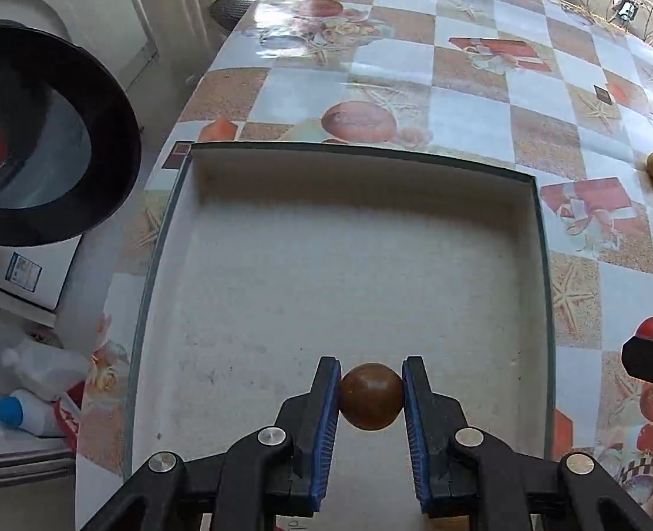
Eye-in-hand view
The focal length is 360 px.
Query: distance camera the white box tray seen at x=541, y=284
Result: 16.8 cm.
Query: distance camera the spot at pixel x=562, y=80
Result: 26.0 cm.
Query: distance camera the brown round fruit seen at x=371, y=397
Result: 10.2 cm.
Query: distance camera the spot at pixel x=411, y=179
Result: 20.9 cm.
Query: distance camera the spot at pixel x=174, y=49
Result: 89.5 cm.
